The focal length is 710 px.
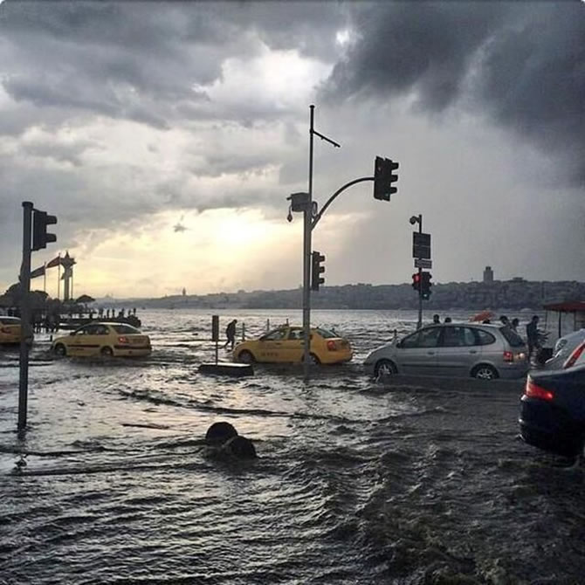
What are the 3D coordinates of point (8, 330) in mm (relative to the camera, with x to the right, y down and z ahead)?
(-13722, 1834, 34188)

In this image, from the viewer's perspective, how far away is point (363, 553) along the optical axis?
5438 mm

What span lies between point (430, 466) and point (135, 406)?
7137 millimetres

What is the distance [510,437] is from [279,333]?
14190 millimetres

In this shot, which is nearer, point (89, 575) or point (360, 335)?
point (89, 575)

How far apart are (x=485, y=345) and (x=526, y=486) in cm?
936

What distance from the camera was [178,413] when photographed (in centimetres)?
1293

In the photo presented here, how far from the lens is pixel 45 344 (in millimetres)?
37375

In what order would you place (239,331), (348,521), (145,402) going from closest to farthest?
1. (348,521)
2. (145,402)
3. (239,331)

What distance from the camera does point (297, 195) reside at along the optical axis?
64.4 feet

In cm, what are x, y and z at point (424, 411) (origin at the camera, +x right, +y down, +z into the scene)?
(246, 222, 1318)

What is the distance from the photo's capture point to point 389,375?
17406mm

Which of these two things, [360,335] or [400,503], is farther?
[360,335]

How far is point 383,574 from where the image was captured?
4992mm

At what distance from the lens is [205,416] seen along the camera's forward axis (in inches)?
499

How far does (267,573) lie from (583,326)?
24756mm

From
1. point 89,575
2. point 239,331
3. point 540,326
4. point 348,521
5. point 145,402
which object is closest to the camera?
point 89,575

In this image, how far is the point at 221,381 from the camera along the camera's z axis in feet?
62.4

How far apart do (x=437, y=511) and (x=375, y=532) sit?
0.89m

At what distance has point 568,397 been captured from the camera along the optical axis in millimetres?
7527

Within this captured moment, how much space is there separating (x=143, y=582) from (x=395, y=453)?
16.4ft

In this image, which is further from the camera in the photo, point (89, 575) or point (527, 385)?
point (527, 385)

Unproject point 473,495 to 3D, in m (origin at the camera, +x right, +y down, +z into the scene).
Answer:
(1.83, 2.05, 7.14)
